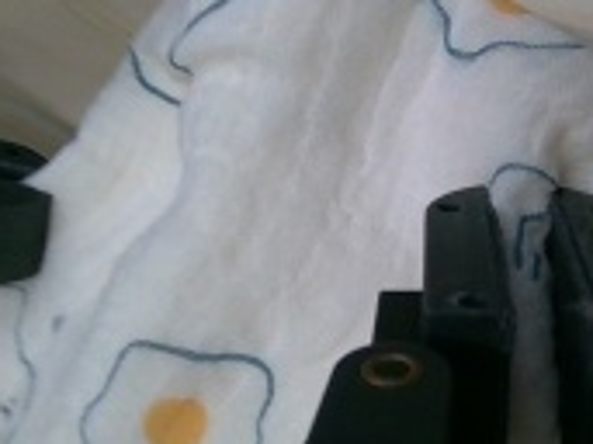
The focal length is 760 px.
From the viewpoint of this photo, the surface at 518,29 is 93 mm away.
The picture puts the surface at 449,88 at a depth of 96 mm.
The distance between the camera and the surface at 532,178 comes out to 86 mm.
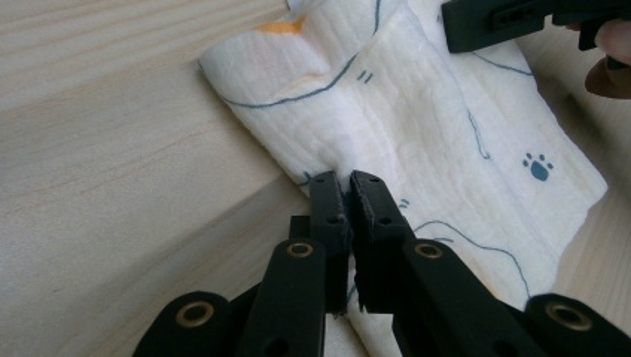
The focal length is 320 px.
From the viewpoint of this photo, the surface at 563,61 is 222 mm away.
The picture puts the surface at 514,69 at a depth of 169 mm.
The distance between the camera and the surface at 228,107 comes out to 115 mm.
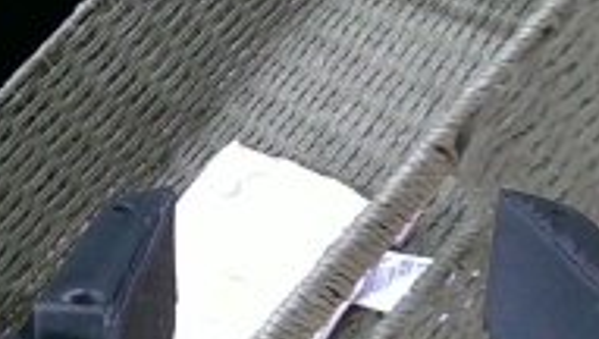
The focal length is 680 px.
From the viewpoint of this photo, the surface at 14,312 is 431 mm away.
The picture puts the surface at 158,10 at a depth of 417 mm.
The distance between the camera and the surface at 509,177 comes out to 247 mm.
